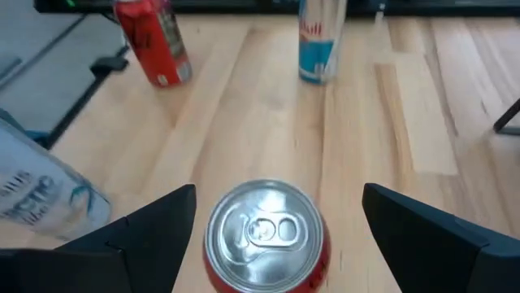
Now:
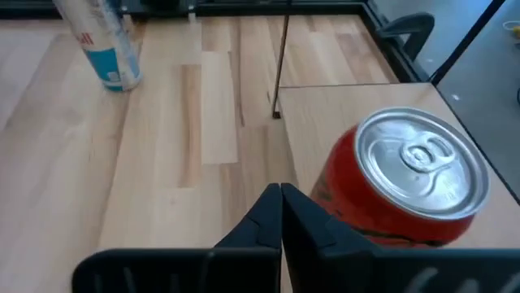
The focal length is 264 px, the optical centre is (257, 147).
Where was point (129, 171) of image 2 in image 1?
[337, 164]
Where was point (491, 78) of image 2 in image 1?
out of view
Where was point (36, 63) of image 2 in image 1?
[236, 51]
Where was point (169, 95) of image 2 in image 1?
[366, 93]
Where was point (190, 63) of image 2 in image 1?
[383, 62]
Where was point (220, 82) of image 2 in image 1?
[420, 85]
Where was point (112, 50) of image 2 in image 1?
[332, 41]
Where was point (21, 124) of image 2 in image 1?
[231, 104]
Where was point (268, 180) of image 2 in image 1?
[503, 204]
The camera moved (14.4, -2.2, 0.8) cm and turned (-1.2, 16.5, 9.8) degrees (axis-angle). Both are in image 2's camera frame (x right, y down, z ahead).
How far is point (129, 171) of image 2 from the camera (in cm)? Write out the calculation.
Match in image 1: (337, 164)
Lens distortion: small
Without the rotation = (337, 164) rotated by (1.2, -16.5, -9.8) degrees = (260, 151)
Shift in x = 260 - 129 = 131 px
Pixels from centre = 260 - 257 = 3 px
Depth = (focal length × move right - pixels from centre × move ahead) / shift = (264 × 14.4 - 3 × 0.8) / 131 = (3801.6 - 2.4) / 131 = 3799.2 / 131 = 29.0 cm
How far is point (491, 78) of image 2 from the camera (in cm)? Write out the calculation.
Match in image 1: out of view, so can't triangulate
Estimated depth ≈ 176.0 cm
